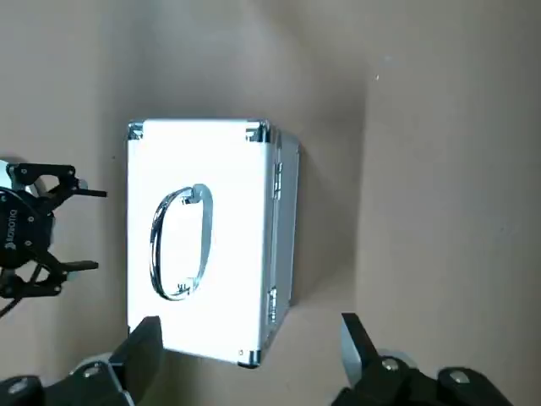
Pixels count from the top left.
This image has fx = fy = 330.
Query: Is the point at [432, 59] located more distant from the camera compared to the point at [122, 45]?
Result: nope
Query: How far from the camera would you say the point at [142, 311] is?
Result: Roughly 13.4 in from the viewpoint.
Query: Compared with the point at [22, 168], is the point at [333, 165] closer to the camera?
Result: nope
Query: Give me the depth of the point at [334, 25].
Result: Its depth is about 16.7 in.
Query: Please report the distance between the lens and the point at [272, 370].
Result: 19.1 in or so.
